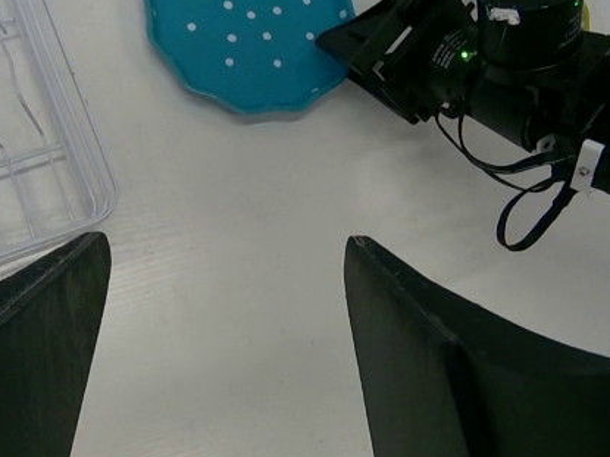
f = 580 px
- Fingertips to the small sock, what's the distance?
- I can't find the small sock in this picture.
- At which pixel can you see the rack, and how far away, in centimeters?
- (x=52, y=38), 47.3 centimeters
